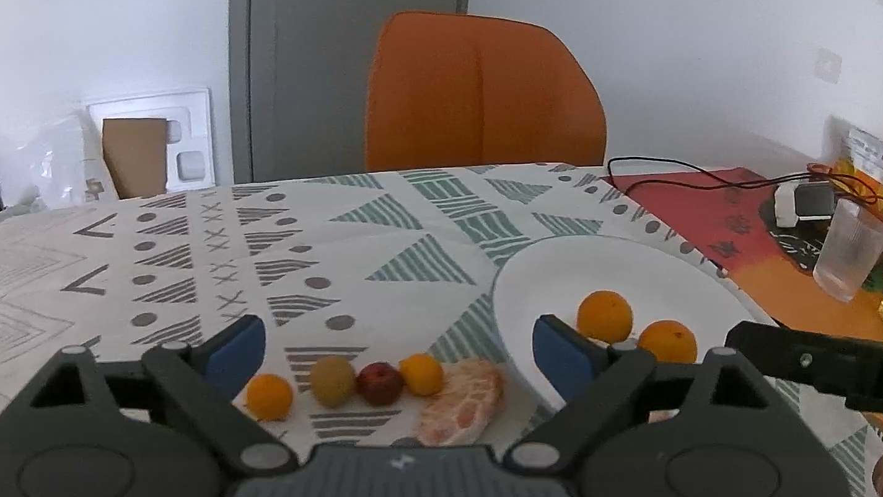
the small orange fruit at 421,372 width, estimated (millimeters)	22
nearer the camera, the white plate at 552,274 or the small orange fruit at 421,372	small orange fruit
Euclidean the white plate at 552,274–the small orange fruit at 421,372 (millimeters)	128
